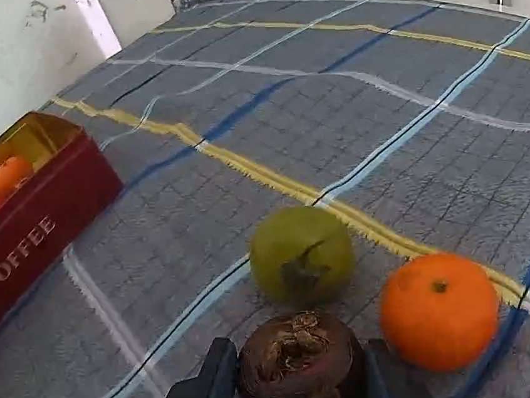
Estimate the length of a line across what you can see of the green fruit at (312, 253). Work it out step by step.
Real span ≈ 3.7 cm
Edge pixels: (249, 264), (353, 247)
Span in the image = √((353 - 249)² + (264 - 247)²) = 105 px
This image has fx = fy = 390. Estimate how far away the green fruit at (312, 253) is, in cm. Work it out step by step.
Distance from the camera = focal length × real span / span in the image = 390 × 3.7 / 105 = 13.7 cm
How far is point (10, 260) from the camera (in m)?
0.186
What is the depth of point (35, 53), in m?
0.801
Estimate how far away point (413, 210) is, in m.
0.167
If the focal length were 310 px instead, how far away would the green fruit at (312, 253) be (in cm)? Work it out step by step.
Distance from the camera = focal length × real span / span in the image = 310 × 3.7 / 105 = 10.9 cm
